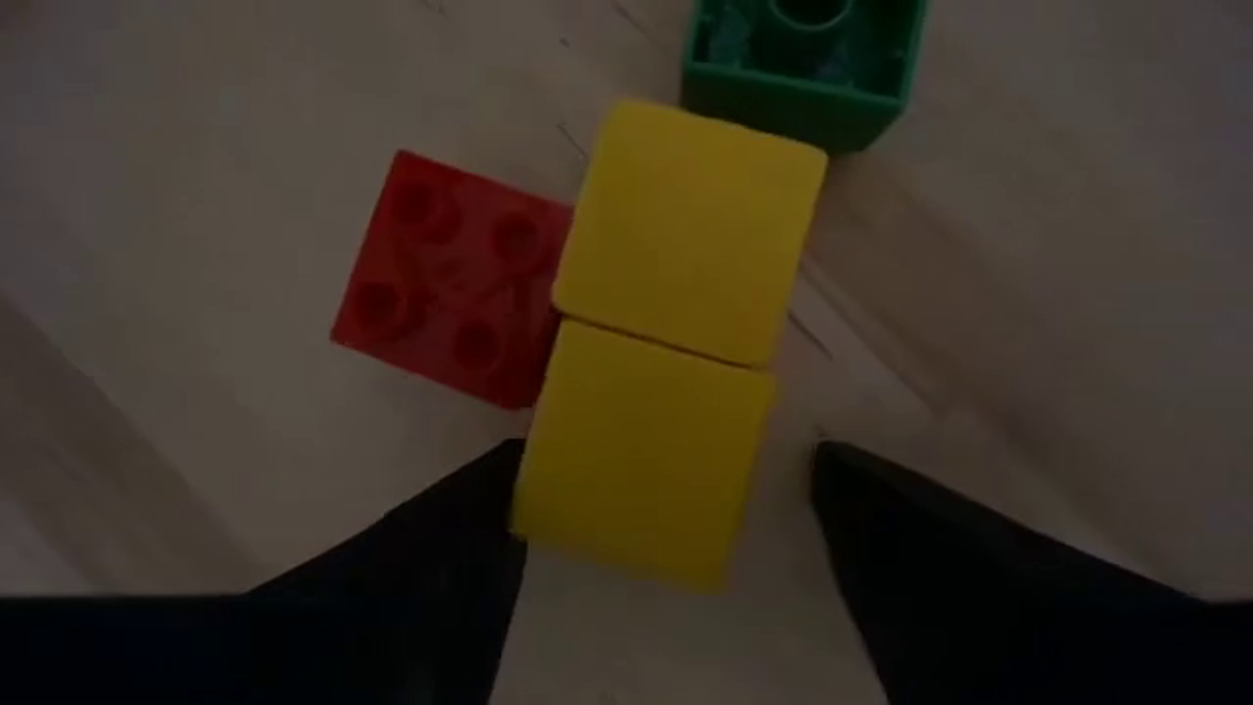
Operator: How far is the red block at column 451, row 279 from me, looking through this camera?
Robot: 0.091 meters
Operator: What does the yellow block at column 664, row 363 measure across?
Robot: 0.028 meters
Operator: How far is the green block at column 803, row 69 to the red block at column 451, row 279?
Robot: 0.059 meters
